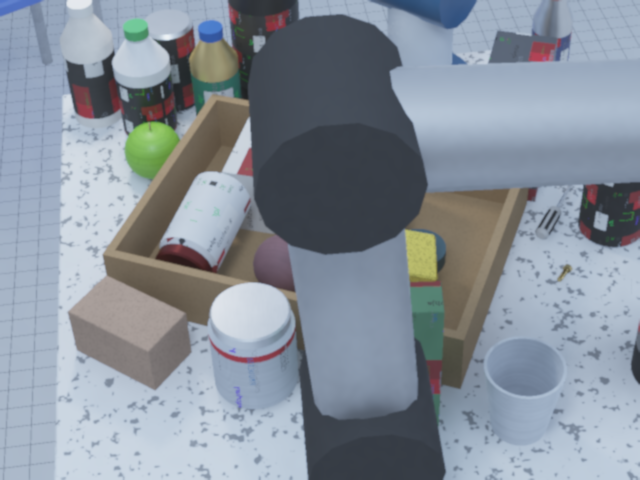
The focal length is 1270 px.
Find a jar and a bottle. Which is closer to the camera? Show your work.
Jar: pixel (205, 223), depth ≈ 137.6 cm
Bottle: pixel (213, 65), depth ≈ 155.2 cm
Compare the depths: 137.6 < 155.2
Closer: jar
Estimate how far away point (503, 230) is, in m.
1.38
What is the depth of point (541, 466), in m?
1.24
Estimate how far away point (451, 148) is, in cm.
81.7
